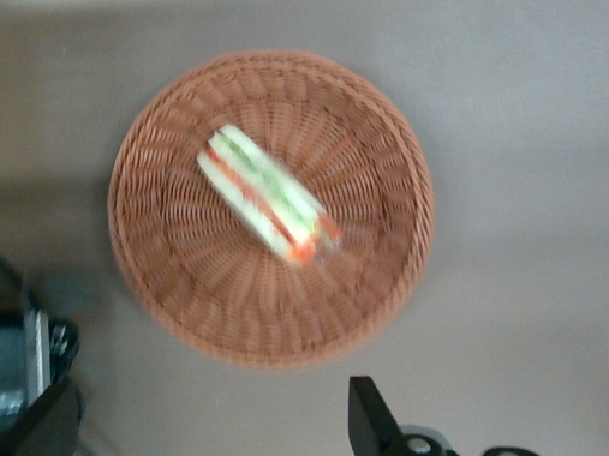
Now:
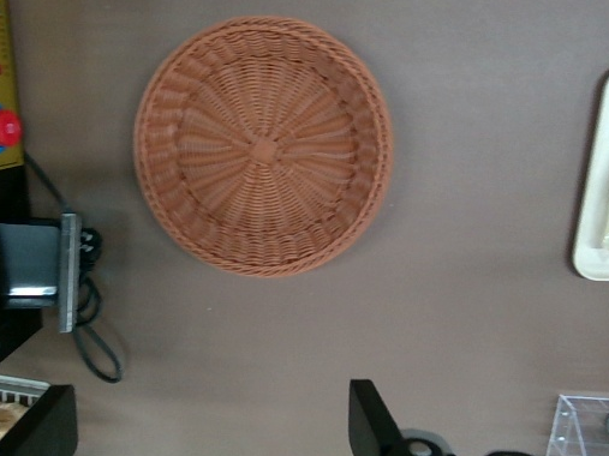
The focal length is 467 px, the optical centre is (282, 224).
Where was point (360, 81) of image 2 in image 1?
[387, 120]
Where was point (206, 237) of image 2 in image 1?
[206, 322]
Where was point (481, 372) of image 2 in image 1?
[548, 449]
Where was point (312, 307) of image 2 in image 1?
[341, 390]
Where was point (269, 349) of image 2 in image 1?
[293, 443]
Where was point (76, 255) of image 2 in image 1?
[46, 361]
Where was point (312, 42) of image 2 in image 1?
[324, 78]
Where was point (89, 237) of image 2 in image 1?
[63, 330]
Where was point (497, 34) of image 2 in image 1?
[545, 50]
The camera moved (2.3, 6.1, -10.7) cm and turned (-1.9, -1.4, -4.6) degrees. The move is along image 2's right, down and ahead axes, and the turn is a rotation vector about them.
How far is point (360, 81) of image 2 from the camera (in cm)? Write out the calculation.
Same point in image 1: (387, 120)
Lens distortion: small
Without the rotation = (387, 120) rotated by (1.9, 1.4, 4.6) degrees = (409, 112)
Disparity in x = 409 - 360 = 49 px
Pixels from centre = 409 - 282 = 127 px
Depth = (focal length × move right - pixels from centre × move ahead) / disparity = (467 × 2.3 - 127 × (-10.7)) / 49 = (1074.1 - (-1358.9)) / 49 = 2433 / 49 = 49.7 cm
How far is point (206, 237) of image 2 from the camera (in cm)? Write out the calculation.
Same point in image 1: (206, 322)
Lens distortion: small
Without the rotation = (206, 322) rotated by (1.9, 1.4, 4.6) degrees = (211, 300)
Disparity in y = 300 - 237 = 63 px
Pixels from centre = 300 - 224 = 76 px
Depth = (focal length × move down - pixels from centre × move ahead) / disparity = (467 × 6.1 - 76 × (-10.7)) / 63 = (2848.7 - (-813.2)) / 63 = 3661.9 / 63 = 58.1 cm
